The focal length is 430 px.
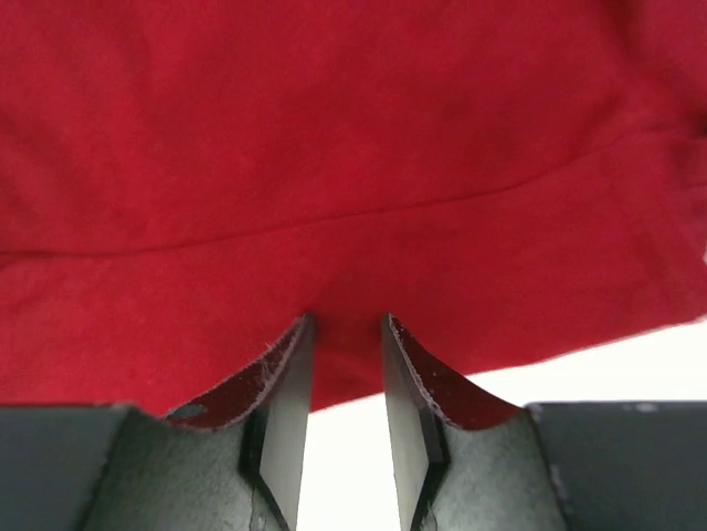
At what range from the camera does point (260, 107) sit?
126 millimetres

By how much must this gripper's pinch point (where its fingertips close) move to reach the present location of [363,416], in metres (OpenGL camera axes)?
(0.007, -0.038, -0.021)

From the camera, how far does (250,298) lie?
0.143m

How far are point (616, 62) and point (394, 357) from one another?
115 millimetres

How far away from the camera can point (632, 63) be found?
0.134 meters

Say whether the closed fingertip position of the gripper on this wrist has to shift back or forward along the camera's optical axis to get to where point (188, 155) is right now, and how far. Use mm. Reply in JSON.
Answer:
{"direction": "back", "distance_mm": 21}

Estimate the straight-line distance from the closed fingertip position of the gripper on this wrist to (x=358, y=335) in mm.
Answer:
6

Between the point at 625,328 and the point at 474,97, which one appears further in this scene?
the point at 625,328

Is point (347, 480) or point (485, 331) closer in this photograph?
point (485, 331)

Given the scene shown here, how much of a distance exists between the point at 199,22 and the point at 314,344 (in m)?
0.102

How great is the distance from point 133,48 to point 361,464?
0.549 feet

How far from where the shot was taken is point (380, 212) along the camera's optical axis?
0.142 metres

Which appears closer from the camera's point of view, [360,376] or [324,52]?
[324,52]

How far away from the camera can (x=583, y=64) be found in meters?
0.133

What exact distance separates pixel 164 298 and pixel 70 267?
0.031 metres

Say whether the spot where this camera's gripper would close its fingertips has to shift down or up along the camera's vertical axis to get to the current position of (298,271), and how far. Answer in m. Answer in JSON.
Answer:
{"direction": "up", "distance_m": 0.019}

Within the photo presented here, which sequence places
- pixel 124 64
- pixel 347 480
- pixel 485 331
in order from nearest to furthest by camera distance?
1. pixel 124 64
2. pixel 485 331
3. pixel 347 480

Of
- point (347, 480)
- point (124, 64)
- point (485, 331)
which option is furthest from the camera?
point (347, 480)

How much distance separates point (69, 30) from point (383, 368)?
134mm

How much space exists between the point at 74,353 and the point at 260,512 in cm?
10.2

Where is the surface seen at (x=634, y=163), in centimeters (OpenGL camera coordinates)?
(9.5, 3.5, -14.3)

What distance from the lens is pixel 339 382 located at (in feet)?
0.513

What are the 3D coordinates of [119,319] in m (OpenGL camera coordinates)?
(-0.076, -0.017, -0.140)

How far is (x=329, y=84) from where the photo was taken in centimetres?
12.6

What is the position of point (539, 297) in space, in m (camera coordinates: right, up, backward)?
(0.066, -0.011, -0.150)

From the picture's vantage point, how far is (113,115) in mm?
123

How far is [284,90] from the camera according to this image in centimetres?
12.5
